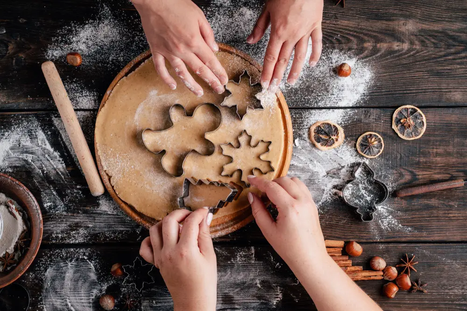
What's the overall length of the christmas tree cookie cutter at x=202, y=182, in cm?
About 8 centimetres
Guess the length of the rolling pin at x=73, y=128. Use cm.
About 19 centimetres
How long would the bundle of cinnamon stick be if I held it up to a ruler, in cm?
About 9 centimetres
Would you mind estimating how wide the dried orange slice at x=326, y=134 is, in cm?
About 5 centimetres
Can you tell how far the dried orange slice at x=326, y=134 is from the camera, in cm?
About 56 centimetres
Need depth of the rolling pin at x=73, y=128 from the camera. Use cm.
About 53 centimetres
